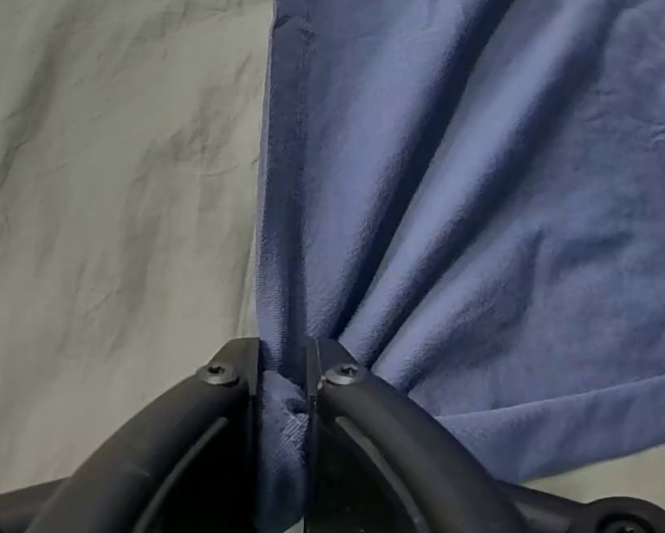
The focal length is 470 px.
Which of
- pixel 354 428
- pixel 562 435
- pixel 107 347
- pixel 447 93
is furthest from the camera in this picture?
pixel 447 93

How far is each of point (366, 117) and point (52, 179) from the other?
0.12 meters

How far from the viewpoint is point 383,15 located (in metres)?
0.20

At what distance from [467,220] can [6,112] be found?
184 millimetres

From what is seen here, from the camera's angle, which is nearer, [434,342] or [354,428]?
[354,428]

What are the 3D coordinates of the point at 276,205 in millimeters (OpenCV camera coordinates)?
(-19, -21, 158)

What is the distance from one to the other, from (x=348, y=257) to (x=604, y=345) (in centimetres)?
11.5

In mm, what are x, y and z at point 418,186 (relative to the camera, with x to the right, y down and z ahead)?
(33, -29, 174)

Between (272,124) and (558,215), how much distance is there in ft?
0.41

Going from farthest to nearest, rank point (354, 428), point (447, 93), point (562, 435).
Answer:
point (447, 93), point (562, 435), point (354, 428)

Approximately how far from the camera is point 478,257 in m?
0.17

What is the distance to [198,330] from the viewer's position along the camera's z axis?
0.15 meters

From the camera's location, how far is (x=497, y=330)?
0.17 metres

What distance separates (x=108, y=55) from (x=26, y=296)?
0.10 metres

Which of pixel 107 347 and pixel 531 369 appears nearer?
pixel 107 347

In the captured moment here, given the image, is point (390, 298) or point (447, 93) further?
point (447, 93)

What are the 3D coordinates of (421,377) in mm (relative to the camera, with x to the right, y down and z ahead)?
(30, 38, 155)

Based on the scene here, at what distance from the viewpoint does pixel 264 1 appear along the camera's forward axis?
189 millimetres

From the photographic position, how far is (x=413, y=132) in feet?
0.58

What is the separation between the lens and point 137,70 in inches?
6.49

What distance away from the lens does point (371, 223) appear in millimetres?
161

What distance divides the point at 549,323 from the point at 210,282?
0.418 feet

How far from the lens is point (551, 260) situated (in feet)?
0.59
